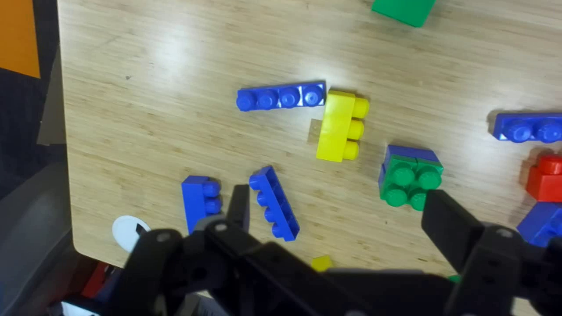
(1) How wide is the yellow brick @ (x=346, y=106), so I know how far to open the claw?
A) 82mm
B) 57mm
C) 116mm
D) 40mm
Solution: B
(2) I need to know which is nearer the camera, the blue block @ (x=264, y=181) or the yellow brick @ (x=346, y=106).
A) the yellow brick
B) the blue block
Solution: A
(3) Estimate the blue block @ (x=264, y=181)'s real width, not how big it looks in the image.
A) 23mm
B) 13mm
C) 41mm
Solution: C
(4) what length is the yellow brick @ (x=346, y=106)
A) 196mm
B) 100mm
C) 51mm
Solution: B
(5) The blue block @ (x=264, y=181): how long?
A) 207mm
B) 322mm
C) 133mm
Solution: C
